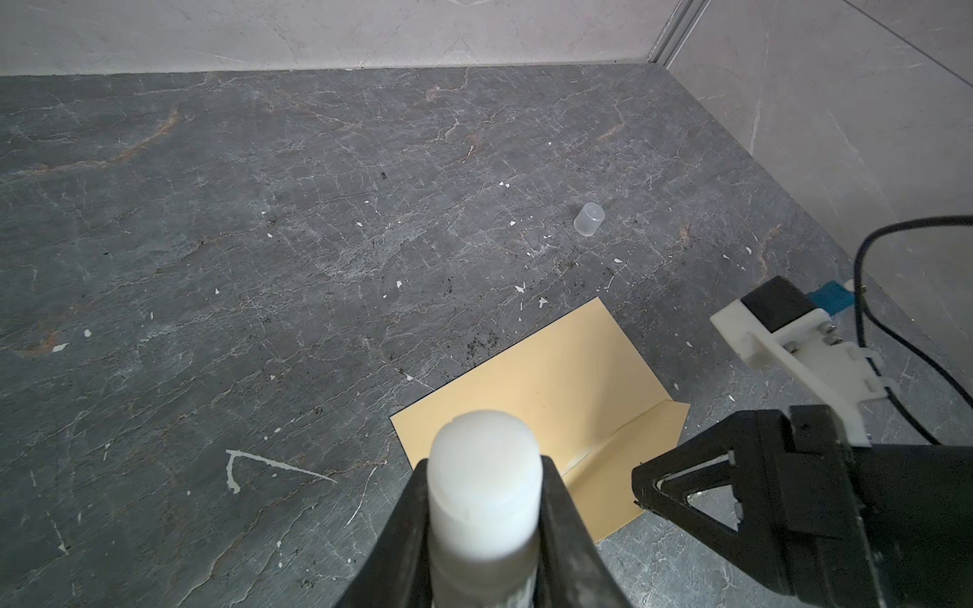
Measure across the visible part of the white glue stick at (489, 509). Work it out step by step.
Real size: about 2.1 cm
Edge pixels: (428, 509), (539, 509)
Apparent size = 539 - 428 = 111 px
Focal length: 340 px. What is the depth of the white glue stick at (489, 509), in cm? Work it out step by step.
Distance = focal length * real size / apparent size = 340 * 2.1 / 111 = 6.4 cm
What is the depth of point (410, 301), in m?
0.290
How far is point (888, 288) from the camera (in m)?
0.500
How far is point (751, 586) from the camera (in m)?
0.245
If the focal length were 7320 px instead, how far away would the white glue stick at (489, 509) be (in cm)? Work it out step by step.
Distance = focal length * real size / apparent size = 7320 * 2.1 / 111 = 138.5 cm
